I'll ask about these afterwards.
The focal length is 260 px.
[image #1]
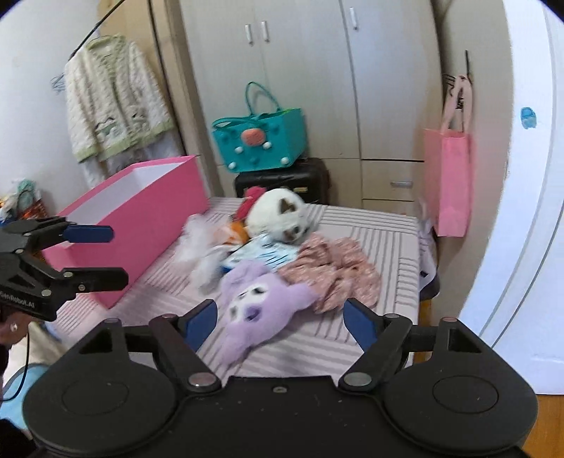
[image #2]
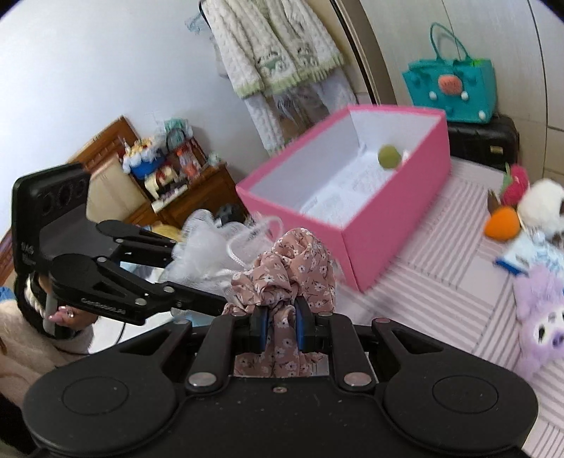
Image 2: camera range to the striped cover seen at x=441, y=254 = 282 mm
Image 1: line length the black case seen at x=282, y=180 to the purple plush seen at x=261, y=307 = 789 mm
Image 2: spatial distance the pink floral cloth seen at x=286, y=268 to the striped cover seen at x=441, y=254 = 239 mm
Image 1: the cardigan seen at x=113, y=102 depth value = 943 mm
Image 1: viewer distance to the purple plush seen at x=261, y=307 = 223 mm
